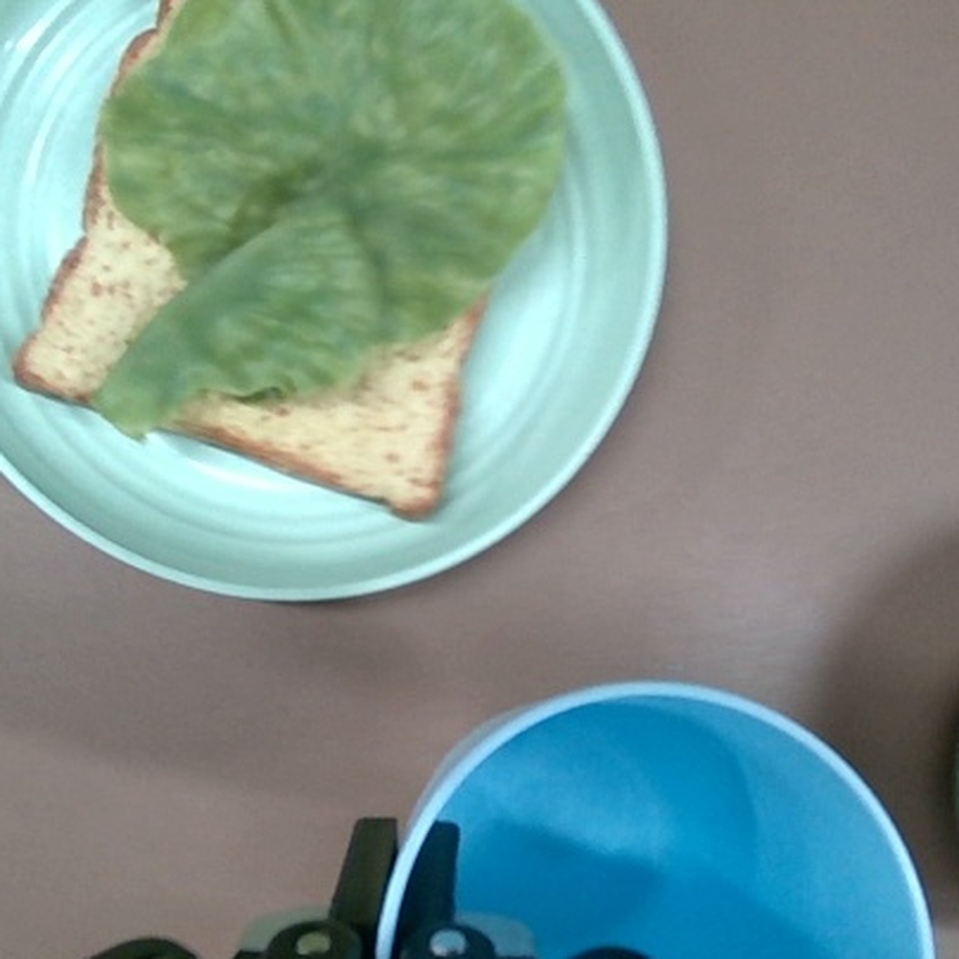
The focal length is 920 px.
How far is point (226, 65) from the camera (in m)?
0.233
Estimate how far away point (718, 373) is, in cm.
28.1
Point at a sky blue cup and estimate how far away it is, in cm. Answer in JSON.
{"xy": [672, 822], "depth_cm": 18.2}
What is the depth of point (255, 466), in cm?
26.2
